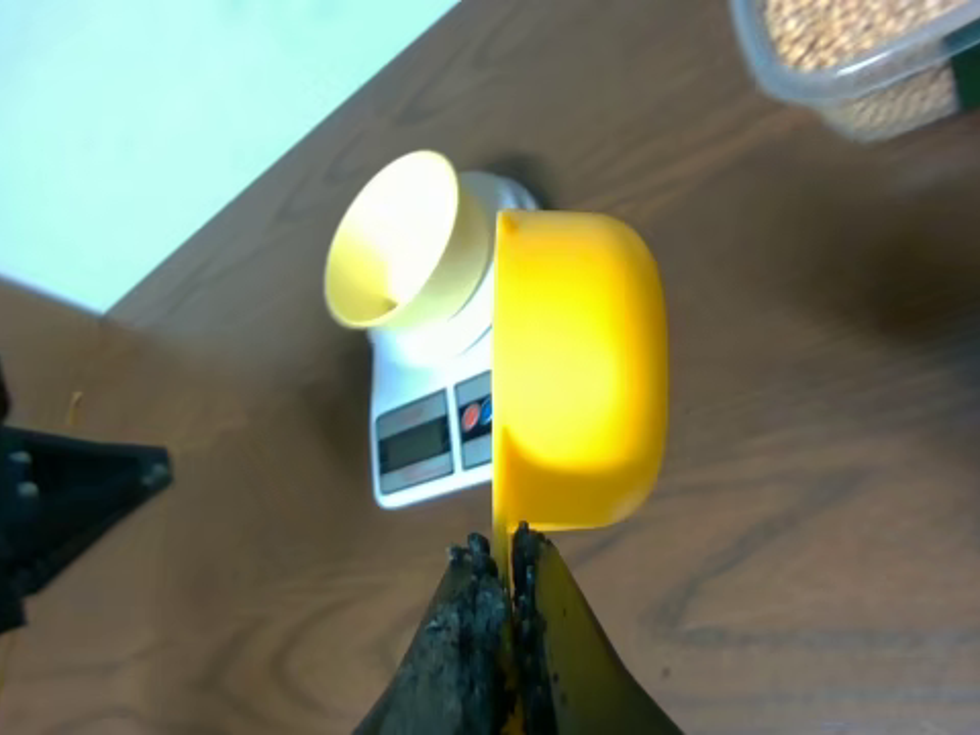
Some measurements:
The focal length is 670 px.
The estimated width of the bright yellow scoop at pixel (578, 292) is 2.8 cm.
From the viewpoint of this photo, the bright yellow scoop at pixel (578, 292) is 10.4 cm away.
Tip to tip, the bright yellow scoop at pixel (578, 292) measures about 5.3 cm.
